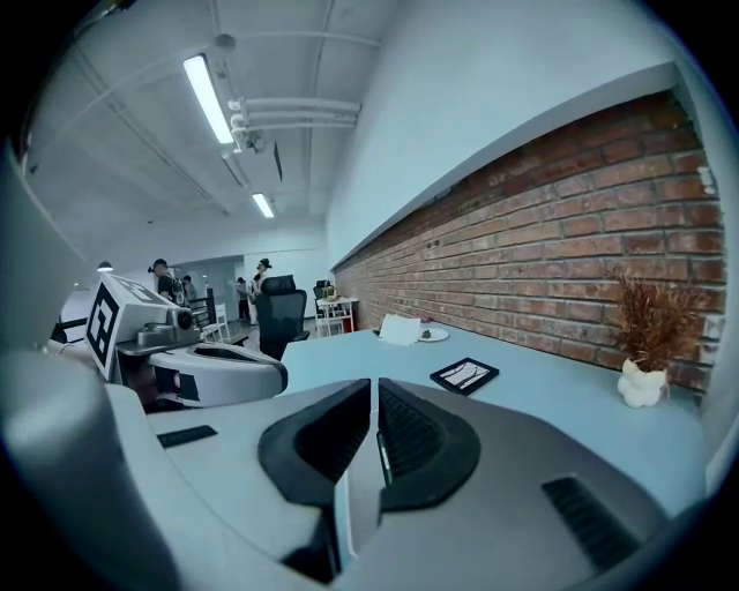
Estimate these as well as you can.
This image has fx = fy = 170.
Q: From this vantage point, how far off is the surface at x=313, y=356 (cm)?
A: 64.6
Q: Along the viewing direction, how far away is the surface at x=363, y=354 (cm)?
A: 62.8
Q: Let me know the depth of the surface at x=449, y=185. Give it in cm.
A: 65.6
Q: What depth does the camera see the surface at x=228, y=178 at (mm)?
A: 2518
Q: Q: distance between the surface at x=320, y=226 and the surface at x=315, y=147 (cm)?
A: 278.0
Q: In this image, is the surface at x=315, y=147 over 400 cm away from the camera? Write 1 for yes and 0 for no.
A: 0
